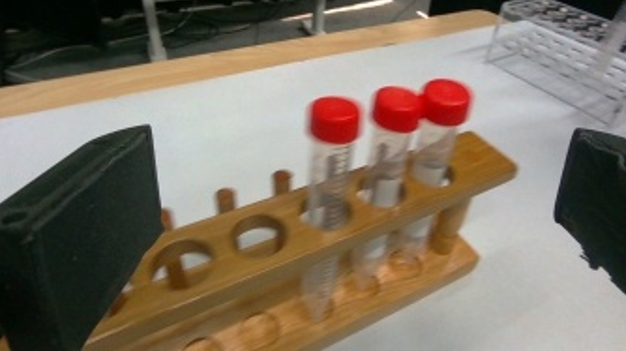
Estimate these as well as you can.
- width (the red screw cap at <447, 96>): 1.8cm
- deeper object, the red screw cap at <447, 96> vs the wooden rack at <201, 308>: the red screw cap
